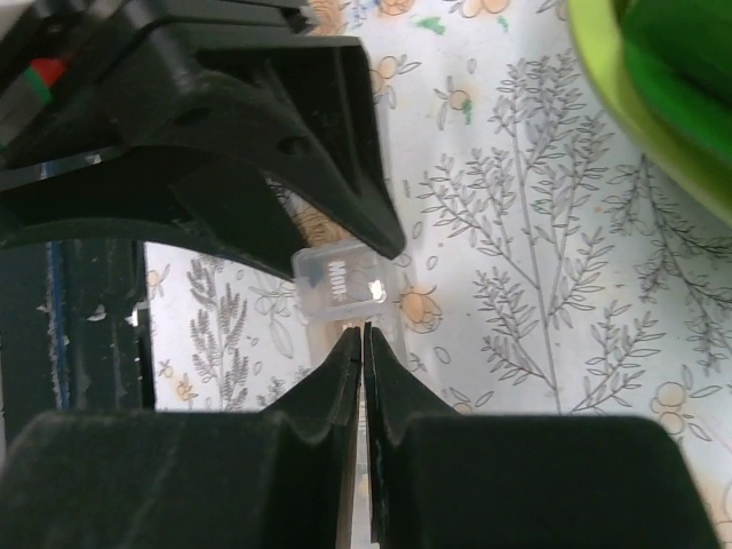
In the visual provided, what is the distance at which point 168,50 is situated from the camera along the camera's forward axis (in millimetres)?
80

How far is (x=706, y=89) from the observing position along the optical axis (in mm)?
87

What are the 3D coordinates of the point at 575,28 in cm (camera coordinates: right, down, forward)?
(4.7, -5.7, 10.1)

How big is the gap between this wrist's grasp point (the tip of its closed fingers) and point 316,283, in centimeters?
5.0

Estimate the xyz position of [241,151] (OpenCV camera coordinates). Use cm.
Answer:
(-3.1, -3.2, 11.3)

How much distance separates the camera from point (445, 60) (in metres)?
0.190

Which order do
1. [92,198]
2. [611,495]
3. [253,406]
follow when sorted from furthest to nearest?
[253,406] → [92,198] → [611,495]

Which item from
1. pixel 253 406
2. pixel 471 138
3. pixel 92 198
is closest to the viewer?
pixel 92 198

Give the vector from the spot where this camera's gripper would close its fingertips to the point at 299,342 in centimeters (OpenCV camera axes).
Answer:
(-3.1, 1.1, 6.6)

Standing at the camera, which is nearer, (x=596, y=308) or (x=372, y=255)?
(x=596, y=308)

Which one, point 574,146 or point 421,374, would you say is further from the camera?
point 421,374

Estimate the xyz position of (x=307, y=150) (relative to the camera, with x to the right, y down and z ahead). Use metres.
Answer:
(-0.016, -0.035, 0.123)

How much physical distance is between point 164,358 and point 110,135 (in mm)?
155

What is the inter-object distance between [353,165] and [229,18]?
0.068 meters

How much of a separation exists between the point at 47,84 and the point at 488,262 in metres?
0.152

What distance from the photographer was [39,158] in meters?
0.107

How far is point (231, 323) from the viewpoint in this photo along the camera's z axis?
229 millimetres

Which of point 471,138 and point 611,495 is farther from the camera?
point 471,138

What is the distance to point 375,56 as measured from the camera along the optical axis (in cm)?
20.1

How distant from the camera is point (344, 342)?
12.8 cm

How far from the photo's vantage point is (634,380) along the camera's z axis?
0.544 feet

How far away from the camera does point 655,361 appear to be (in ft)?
0.535

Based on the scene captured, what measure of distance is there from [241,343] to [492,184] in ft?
0.464

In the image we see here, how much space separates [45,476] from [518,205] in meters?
0.176

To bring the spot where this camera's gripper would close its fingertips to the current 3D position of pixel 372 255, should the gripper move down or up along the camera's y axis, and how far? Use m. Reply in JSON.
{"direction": "up", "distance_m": 0.029}

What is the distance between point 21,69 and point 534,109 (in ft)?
0.539

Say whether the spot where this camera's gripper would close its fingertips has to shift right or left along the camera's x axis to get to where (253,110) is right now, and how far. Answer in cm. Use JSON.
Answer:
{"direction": "left", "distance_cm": 2.3}
